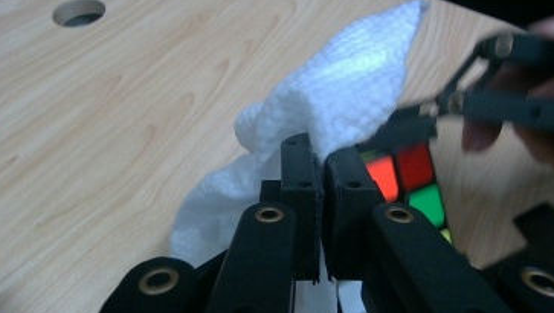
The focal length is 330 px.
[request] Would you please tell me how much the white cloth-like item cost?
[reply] I'm sorry, but the photo can't tell me how much it cost.
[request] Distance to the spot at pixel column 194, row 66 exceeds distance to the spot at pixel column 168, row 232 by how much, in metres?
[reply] 0.084
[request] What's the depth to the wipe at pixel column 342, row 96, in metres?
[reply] 0.107
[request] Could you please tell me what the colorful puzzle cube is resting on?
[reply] The puzzle cube is resting on a light wood-grain tabletop.
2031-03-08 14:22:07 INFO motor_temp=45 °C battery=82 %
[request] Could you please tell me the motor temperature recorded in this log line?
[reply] The log line records a motor temperature of 45 °C.
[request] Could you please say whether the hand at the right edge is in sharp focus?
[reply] No, it looks blurry.
